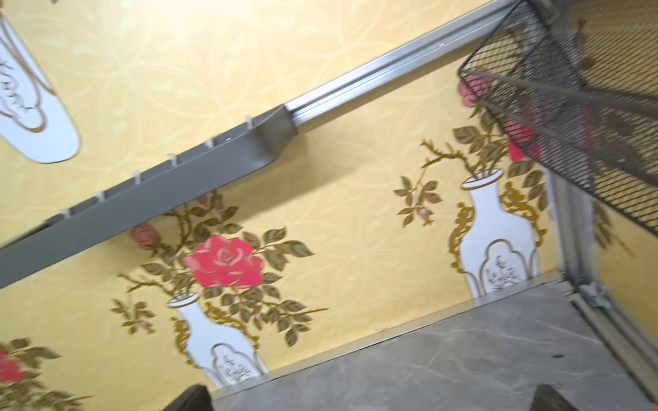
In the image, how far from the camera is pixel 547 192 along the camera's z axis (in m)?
0.441

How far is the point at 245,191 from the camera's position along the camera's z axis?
51.2 centimetres

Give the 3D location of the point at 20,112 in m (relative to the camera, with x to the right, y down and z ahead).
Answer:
(-0.400, -0.113, 0.475)

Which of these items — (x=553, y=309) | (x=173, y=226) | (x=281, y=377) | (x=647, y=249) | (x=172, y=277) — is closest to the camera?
(x=647, y=249)

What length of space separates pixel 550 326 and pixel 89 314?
2.585ft

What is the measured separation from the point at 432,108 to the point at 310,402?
480mm

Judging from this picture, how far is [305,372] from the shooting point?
61.1 centimetres

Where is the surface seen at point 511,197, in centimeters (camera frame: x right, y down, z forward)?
(27.1, -1.0, 45.3)

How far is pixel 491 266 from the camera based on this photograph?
504 mm

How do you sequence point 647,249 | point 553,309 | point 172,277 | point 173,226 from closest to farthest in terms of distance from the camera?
point 647,249, point 553,309, point 173,226, point 172,277

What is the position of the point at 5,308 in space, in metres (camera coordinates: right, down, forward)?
(-0.574, 0.174, 0.639)

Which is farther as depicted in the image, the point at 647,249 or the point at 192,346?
the point at 192,346

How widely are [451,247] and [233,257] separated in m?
0.362

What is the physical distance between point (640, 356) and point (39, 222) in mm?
860

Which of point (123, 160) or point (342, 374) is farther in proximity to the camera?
point (342, 374)

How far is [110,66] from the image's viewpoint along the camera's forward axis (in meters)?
0.440

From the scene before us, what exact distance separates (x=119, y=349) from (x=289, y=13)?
2.128 ft

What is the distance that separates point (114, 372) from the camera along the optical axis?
68.6 cm

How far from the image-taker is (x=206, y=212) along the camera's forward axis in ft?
1.754

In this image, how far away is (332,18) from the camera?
0.391 m

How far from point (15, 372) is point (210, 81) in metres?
0.706

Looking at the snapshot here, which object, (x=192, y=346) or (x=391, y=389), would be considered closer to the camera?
(x=391, y=389)

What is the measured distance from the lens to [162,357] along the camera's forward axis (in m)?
0.665
